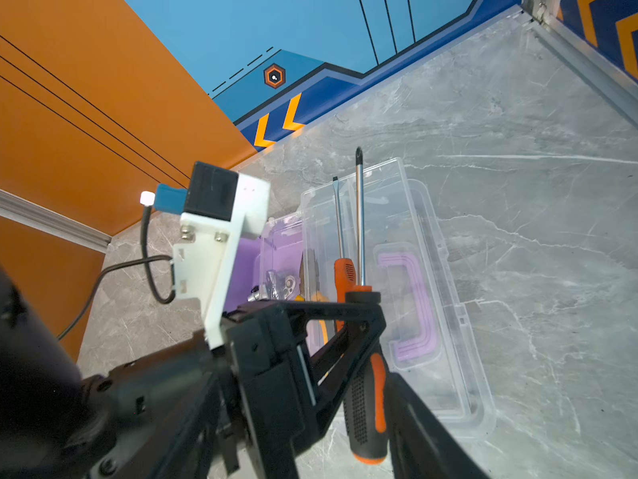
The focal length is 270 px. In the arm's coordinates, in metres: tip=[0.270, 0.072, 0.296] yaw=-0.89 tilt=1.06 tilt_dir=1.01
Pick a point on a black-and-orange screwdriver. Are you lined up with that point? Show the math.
Black-and-orange screwdriver: pixel (365, 399)
Going straight down, the gripper lands at: (369, 387)
Offset right in the image ≈ -0.003 m
Offset up in the image ≈ -0.005 m
Image right, in the arm's axes = (cos(yaw), sin(yaw)) = (cos(-0.89), sin(-0.89)) = (0.629, -0.777)
Image up, in the arm's axes = (-sin(yaw), cos(yaw)) = (0.777, 0.629)
Move = offset right × image right + offset up × image up = -0.003 × (0.629, -0.777) + (-0.005) × (0.777, 0.629) = (-0.006, -0.001) m
New position = tip + move = (0.270, 0.072) + (-0.006, -0.001) = (0.264, 0.071) m
Length of the move = √((-0.006)² + (-0.001)²) = 0.006 m
Lined up (within 0.02 m)? 0.006 < 0.02, so yes
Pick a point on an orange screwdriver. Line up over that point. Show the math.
Orange screwdriver: pixel (344, 270)
Going straight down, the gripper lands at: (369, 387)
Offset right in the image ≈ -0.032 m
Offset up in the image ≈ 0.097 m
Image right, in the arm's axes = (cos(yaw), sin(yaw)) = (cos(-0.89), sin(-0.89)) = (0.629, -0.777)
Image up, in the arm's axes = (-sin(yaw), cos(yaw)) = (0.777, 0.629)
Move = offset right × image right + offset up × image up = -0.032 × (0.629, -0.777) + 0.097 × (0.777, 0.629) = (0.055, 0.086) m
New position = tip + move = (0.270, 0.072) + (0.055, 0.086) = (0.325, 0.158) m
Length of the move = √(0.055² + 0.086²) = 0.102 m
Lined up before moving (within 0.02 m)? 0.102 ≥ 0.02, so no
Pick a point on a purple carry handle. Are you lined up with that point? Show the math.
Purple carry handle: pixel (428, 307)
Going straight down, the gripper lands at: (369, 387)
Offset right in the image ≈ 0.027 m
Offset up in the image ≈ 0.085 m
Image right, in the arm's axes = (cos(yaw), sin(yaw)) = (cos(-0.89), sin(-0.89)) = (0.629, -0.777)
Image up, in the arm's axes = (-sin(yaw), cos(yaw)) = (0.777, 0.629)
Move = offset right × image right + offset up × image up = 0.027 × (0.629, -0.777) + 0.085 × (0.777, 0.629) = (0.083, 0.032) m
New position = tip + move = (0.270, 0.072) + (0.083, 0.032) = (0.353, 0.104) m
Length of the move = √(0.083² + 0.032²) = 0.089 m
Lined up (within 0.02 m)? 0.089 ≥ 0.02, so no
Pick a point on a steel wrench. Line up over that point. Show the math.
Steel wrench: pixel (282, 286)
Going straight down, the gripper lands at: (369, 387)
Offset right in the image ≈ -0.180 m
Offset up in the image ≈ 0.139 m
Image right, in the arm's axes = (cos(yaw), sin(yaw)) = (cos(-0.89), sin(-0.89)) = (0.629, -0.777)
Image up, in the arm's axes = (-sin(yaw), cos(yaw)) = (0.777, 0.629)
Move = offset right × image right + offset up × image up = -0.180 × (0.629, -0.777) + 0.139 × (0.777, 0.629) = (-0.005, 0.227) m
New position = tip + move = (0.270, 0.072) + (-0.005, 0.227) = (0.265, 0.299) m
Length of the move = √((-0.005)² + 0.227²) = 0.227 m
Lined up before moving (within 0.02 m)? 0.227 ≥ 0.02, so no
